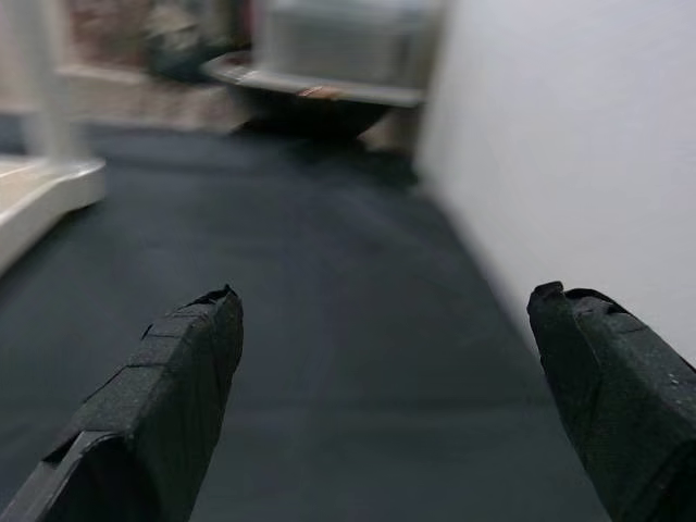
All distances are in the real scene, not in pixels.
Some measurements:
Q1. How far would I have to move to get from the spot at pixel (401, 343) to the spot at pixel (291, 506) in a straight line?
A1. 15.7 centimetres

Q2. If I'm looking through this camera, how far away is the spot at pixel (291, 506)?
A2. 22.4 centimetres

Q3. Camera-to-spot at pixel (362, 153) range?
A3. 78.1 centimetres

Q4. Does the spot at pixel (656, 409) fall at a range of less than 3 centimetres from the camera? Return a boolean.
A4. false

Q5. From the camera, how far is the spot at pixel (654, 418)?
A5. 6.4 centimetres

